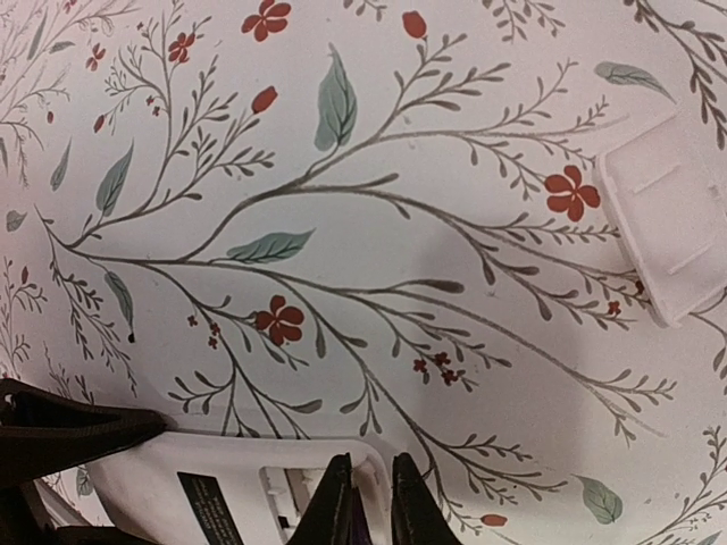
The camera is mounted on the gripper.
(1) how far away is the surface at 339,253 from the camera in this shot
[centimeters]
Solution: Approximately 10.5cm.
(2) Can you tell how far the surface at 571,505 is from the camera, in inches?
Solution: Approximately 3.7in.
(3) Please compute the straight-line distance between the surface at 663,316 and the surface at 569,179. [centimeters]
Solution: Approximately 4.5cm.
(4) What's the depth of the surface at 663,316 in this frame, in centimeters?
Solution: Approximately 8.2cm.
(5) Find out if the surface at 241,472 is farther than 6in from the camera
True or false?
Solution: False.
